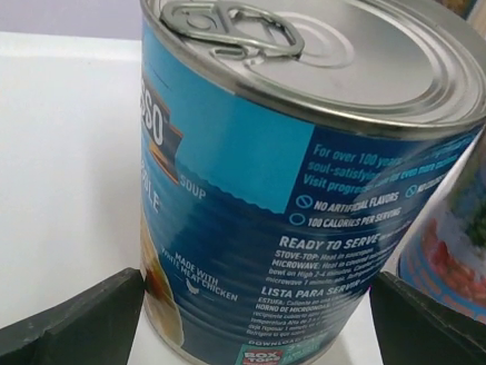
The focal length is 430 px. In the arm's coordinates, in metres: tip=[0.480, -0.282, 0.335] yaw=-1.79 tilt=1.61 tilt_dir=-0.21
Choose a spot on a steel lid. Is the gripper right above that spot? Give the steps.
Steel lid: at (323, 41)
Where the gripper would land: (252, 282)
Offset right in the picture ≈ -0.003 m
Offset up in the picture ≈ 0.011 m
Picture right, in the arm's axes = (cos(yaw), sin(yaw)) = (cos(-1.79), sin(-1.79)) = (-0.217, -0.976)
Picture up, in the arm's axes = (-sin(yaw), cos(yaw)) = (0.976, -0.217)
Move = offset right × picture right + offset up × picture up = -0.003 × (-0.217, -0.976) + 0.011 × (0.976, -0.217) = (0.011, 0.001) m
Target = tip + move = (0.480, -0.282) + (0.011, 0.001) = (0.491, -0.281) m
Distance to move = √(0.011² + 0.001²) = 0.011 m
Lined up (within 0.02 m)? 0.011 < 0.02, so yes
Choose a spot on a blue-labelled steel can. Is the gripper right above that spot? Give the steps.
Blue-labelled steel can: at (316, 94)
Where the gripper would land: (252, 282)
Offset right in the picture ≈ -0.007 m (measured in the arm's xy plane; from this camera angle, the point appears right of the landing spot)
Offset up in the picture ≈ -0.014 m (measured in the arm's xy plane; from this camera angle, the point appears above the landing spot)
Picture right, in the arm's axes = (cos(yaw), sin(yaw)) = (cos(-1.79), sin(-1.79)) = (-0.217, -0.976)
Picture up, in the arm's axes = (-sin(yaw), cos(yaw)) = (0.976, -0.217)
Move = offset right × picture right + offset up × picture up = -0.007 × (-0.217, -0.976) + (-0.014) × (0.976, -0.217) = (-0.012, 0.010) m
Target = tip + move = (0.480, -0.282) + (-0.012, 0.010) = (0.468, -0.272) m
Distance to move = √((-0.012)² + 0.010²) = 0.016 m
Lined up (within 0.02 m)? 0.016 < 0.02, so yes
